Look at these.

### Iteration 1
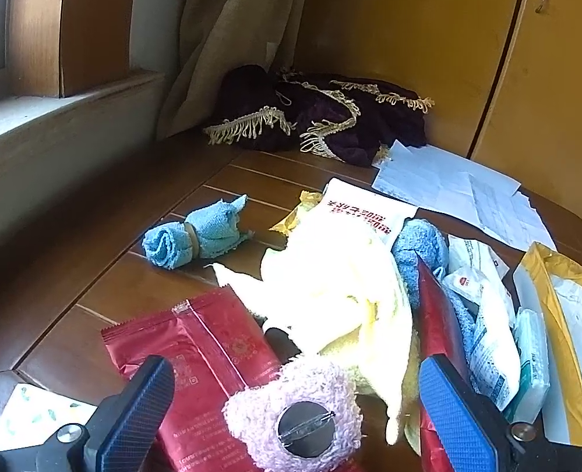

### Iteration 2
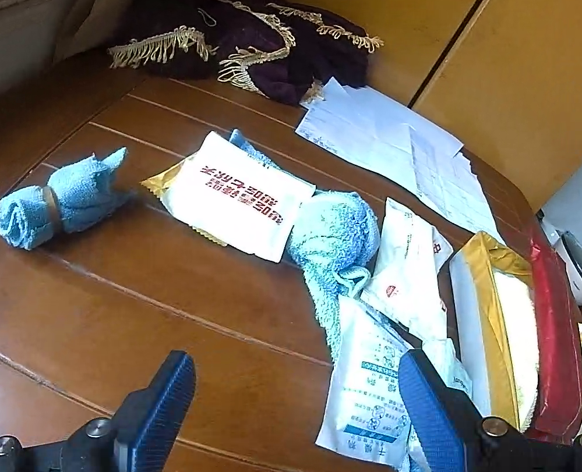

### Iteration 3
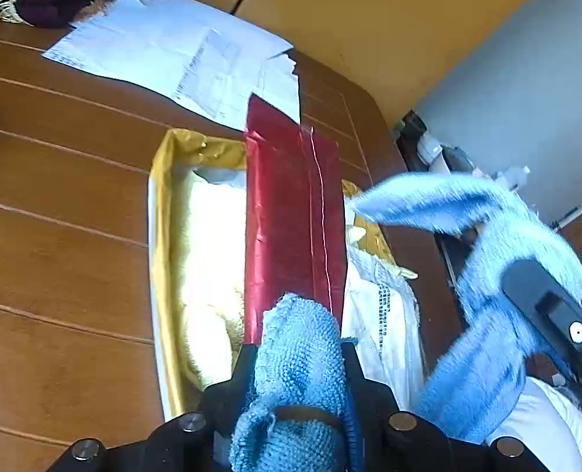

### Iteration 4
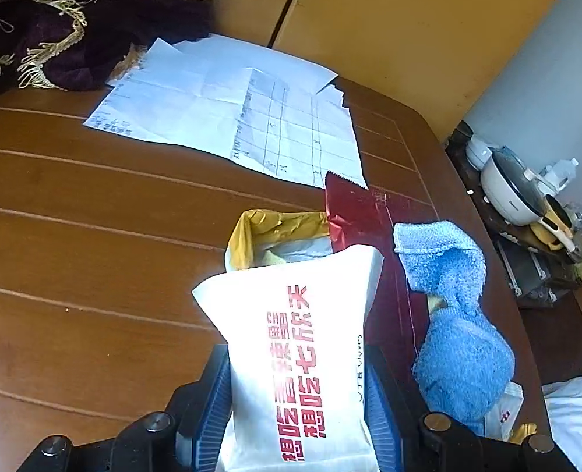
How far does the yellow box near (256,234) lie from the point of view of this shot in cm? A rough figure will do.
23 cm
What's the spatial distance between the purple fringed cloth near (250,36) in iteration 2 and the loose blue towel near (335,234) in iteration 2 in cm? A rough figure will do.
31 cm
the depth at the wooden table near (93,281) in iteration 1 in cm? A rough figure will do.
22 cm
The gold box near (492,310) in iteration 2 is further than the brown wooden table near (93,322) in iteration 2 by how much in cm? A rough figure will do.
6 cm
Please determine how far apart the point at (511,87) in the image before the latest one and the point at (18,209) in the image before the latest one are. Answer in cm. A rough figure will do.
167 cm
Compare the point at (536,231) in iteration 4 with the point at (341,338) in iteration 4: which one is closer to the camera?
The point at (341,338) in iteration 4
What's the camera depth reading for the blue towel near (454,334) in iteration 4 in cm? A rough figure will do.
17 cm
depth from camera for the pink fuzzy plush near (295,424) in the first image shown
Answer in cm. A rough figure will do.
13 cm
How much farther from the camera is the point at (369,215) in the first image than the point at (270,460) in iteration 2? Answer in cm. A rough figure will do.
13 cm
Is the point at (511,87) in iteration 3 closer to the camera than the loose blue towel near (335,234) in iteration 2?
No
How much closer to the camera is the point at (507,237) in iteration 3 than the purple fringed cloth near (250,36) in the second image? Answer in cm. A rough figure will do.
25 cm
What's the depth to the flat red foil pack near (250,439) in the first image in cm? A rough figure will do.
13 cm
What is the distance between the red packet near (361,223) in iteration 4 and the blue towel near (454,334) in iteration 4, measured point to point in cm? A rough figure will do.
8 cm
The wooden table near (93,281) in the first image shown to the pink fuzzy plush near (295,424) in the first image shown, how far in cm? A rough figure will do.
18 cm
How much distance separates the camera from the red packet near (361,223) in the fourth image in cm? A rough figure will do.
21 cm
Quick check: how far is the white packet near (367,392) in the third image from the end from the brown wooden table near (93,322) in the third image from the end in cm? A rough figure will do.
14 cm
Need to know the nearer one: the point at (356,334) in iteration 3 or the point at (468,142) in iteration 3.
The point at (356,334) in iteration 3
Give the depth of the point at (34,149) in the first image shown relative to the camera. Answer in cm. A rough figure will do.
24 cm
